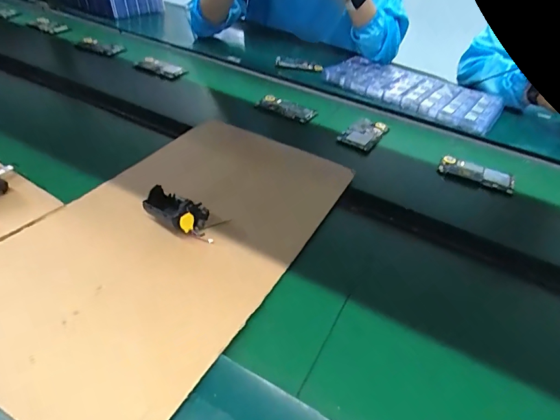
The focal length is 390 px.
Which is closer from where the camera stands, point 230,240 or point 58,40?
point 230,240

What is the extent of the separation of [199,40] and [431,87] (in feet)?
2.06

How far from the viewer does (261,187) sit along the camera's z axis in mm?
545

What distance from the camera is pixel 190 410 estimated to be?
0.33 metres

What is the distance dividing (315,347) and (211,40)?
94.2 centimetres

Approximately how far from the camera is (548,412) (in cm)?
37.3

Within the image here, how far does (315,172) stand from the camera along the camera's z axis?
57.6cm

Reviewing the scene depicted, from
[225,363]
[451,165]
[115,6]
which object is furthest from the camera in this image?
[115,6]

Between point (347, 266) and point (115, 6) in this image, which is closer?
point (347, 266)

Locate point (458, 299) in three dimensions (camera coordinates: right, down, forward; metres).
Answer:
(0.246, 0.123, 0.534)

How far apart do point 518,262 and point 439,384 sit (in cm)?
21.4

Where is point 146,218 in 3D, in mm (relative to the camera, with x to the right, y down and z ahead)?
(-174, 11, 506)

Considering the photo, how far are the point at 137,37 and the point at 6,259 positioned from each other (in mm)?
885

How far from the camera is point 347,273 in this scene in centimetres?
50.5

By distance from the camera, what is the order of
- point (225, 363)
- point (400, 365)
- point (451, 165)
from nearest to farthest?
point (225, 363) < point (400, 365) < point (451, 165)

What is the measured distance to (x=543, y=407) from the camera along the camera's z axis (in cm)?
37.6

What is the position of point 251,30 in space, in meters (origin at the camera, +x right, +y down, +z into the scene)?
(-0.086, -0.535, 1.154)

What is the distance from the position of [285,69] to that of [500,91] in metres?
0.50

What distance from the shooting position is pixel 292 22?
42.93 inches

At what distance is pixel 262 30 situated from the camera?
1159 mm

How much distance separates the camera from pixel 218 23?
1.00 meters

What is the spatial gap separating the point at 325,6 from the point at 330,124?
42.6 cm

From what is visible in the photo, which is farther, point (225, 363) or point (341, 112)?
point (341, 112)
